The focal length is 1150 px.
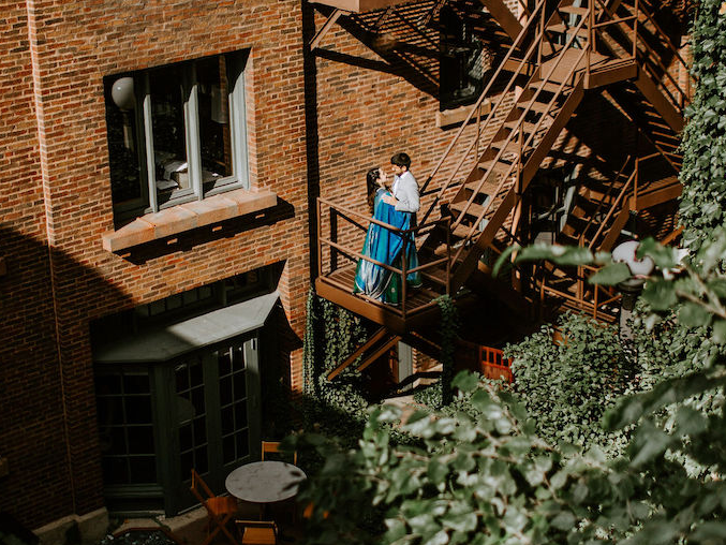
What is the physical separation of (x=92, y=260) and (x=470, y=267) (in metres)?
5.08

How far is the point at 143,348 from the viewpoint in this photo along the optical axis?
14583mm

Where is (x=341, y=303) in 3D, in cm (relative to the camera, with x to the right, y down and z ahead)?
(-30, 42, 1580)

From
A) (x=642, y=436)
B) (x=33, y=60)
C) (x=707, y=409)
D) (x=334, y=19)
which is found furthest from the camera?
(x=334, y=19)

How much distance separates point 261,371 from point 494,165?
4370 mm

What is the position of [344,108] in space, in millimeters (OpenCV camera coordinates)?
(-254, -2265, 15819)

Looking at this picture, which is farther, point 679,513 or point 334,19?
point 334,19

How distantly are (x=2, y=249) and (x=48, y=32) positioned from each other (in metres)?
2.52

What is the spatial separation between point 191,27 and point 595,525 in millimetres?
10028

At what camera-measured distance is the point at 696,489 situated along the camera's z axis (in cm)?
470

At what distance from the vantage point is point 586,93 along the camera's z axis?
18.4 metres

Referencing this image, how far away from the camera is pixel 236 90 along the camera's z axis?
48.2ft

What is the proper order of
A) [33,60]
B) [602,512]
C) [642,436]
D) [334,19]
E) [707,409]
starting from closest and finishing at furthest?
1. [642,436]
2. [602,512]
3. [707,409]
4. [33,60]
5. [334,19]

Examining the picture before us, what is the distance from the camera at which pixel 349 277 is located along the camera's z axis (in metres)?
16.1

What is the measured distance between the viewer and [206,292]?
15444 millimetres

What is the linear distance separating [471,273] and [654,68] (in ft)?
18.9

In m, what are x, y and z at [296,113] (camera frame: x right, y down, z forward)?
(-0.88, -2.10, 15.07)

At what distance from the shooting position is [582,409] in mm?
15458

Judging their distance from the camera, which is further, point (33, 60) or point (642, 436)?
point (33, 60)

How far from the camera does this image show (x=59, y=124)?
12.9 m

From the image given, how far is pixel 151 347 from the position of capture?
47.9 ft

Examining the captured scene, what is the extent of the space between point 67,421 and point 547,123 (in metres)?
7.69
